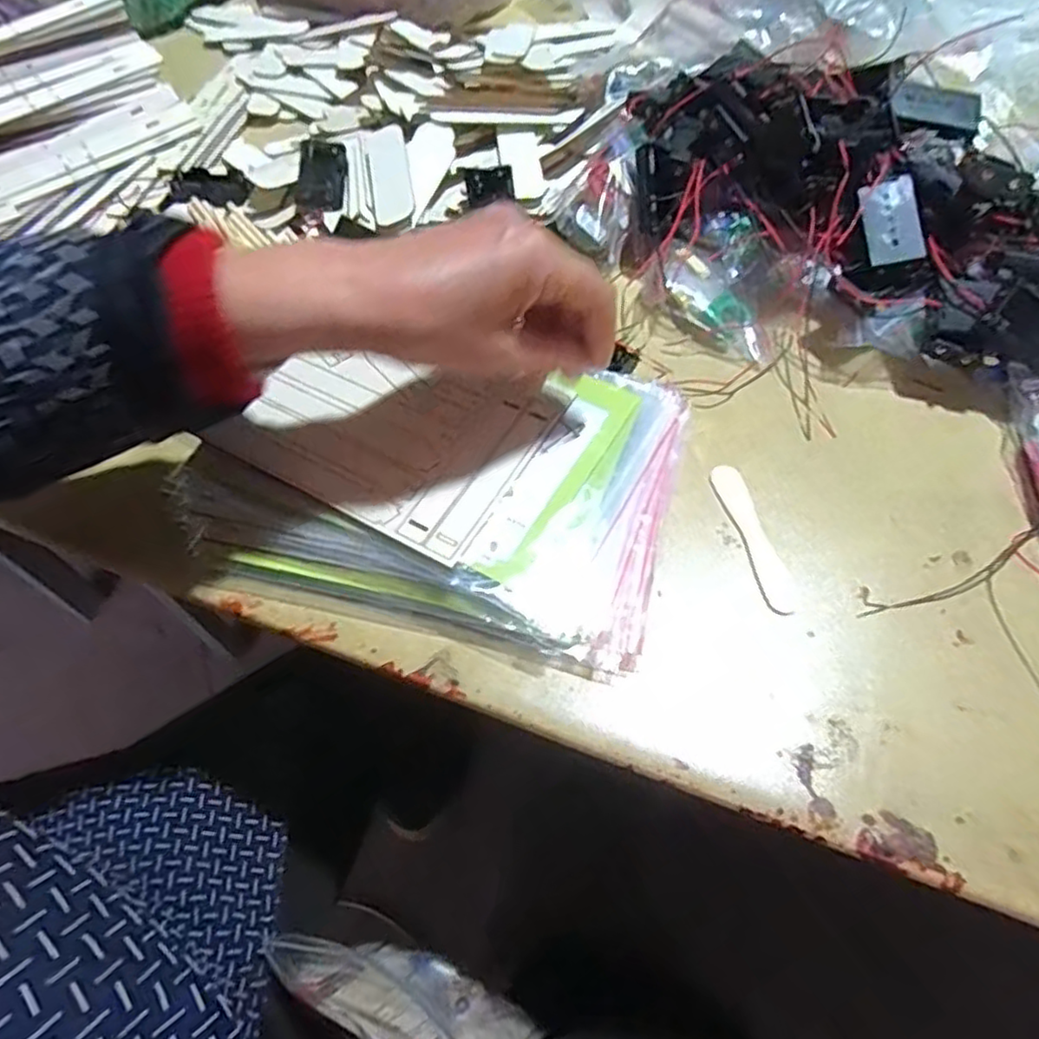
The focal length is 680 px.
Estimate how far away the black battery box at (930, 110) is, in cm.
43.2
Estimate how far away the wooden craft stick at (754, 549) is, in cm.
36.7
